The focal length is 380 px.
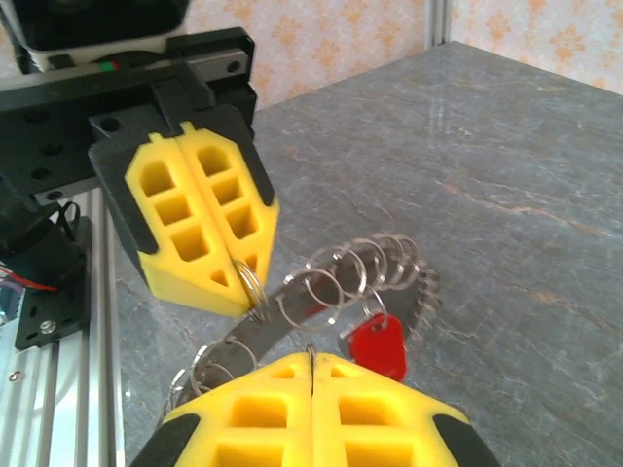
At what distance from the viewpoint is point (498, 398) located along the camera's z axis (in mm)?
270

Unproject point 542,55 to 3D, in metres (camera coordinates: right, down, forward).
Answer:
(0.378, -0.290, 0.626)

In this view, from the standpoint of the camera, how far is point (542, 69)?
630 mm

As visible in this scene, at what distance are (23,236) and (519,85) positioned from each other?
0.69m

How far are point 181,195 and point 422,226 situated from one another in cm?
32.5

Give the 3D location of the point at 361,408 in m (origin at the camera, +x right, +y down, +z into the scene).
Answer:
(0.009, 0.034, 0.072)

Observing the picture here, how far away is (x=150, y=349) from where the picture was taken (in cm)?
35.3

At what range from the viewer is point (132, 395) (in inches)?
12.69

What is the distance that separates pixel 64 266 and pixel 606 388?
50.9cm

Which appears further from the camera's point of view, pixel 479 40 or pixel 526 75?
pixel 479 40

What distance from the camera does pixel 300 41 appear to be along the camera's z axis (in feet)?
2.36

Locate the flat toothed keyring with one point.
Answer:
(277, 313)

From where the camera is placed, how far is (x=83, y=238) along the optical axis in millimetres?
476

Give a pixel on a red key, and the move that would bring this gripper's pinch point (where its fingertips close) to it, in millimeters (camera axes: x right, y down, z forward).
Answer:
(379,346), offset (25, 11, 57)

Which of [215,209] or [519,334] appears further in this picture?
[519,334]

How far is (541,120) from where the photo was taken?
0.51m

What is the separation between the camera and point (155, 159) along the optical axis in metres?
0.12

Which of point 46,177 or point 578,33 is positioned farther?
point 578,33

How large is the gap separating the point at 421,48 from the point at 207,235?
0.86 m
